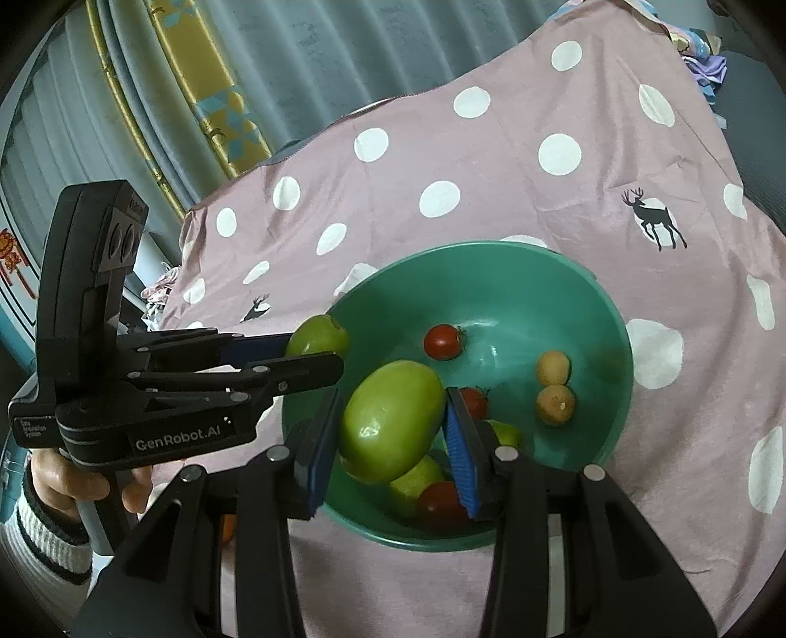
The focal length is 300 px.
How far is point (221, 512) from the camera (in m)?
0.060
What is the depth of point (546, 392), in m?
0.176
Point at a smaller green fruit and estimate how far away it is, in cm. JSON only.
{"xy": [418, 479], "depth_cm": 15.9}
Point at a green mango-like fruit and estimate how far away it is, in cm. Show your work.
Location: (318, 336)
Opposite edges: (292, 335), (348, 337)
Size in the image = √((348 - 292)² + (337 - 335)²) = 56 px
Physical size ≈ 3.3 cm
Distance from the camera = focal length · physical size / size in the image = 300 · 3.3 / 56 = 17.7 cm
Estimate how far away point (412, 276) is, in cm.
24.6
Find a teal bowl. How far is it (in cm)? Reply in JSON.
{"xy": [624, 344], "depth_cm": 11.6}
